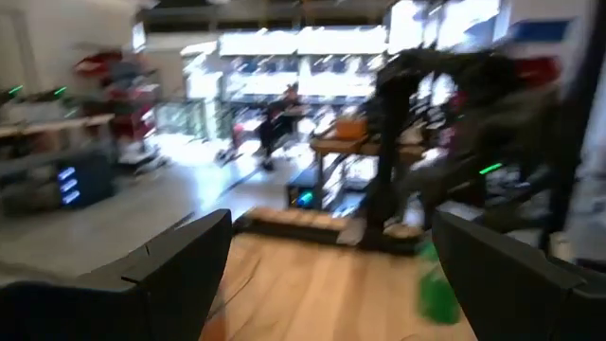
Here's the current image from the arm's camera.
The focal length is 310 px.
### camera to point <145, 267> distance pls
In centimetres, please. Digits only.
6.4

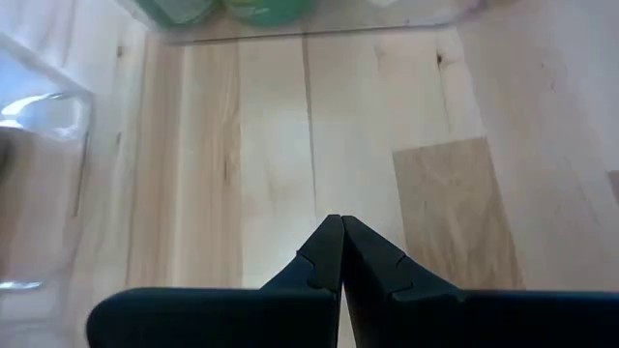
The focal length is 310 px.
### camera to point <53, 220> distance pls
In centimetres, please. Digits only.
21.3

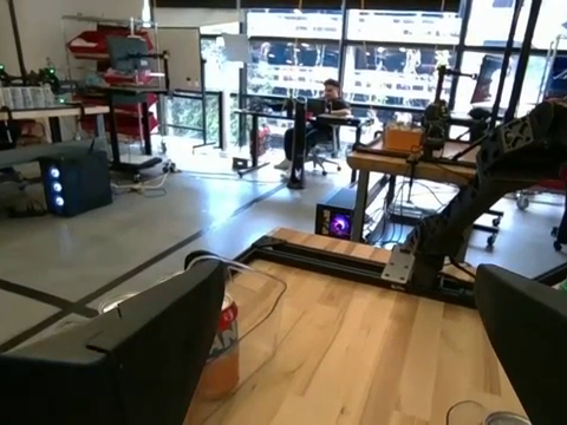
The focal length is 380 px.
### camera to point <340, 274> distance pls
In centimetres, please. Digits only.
78.2

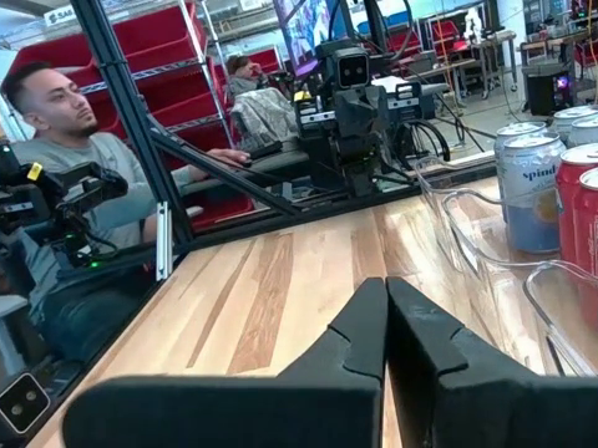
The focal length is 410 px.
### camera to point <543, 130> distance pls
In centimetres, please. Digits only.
44.5

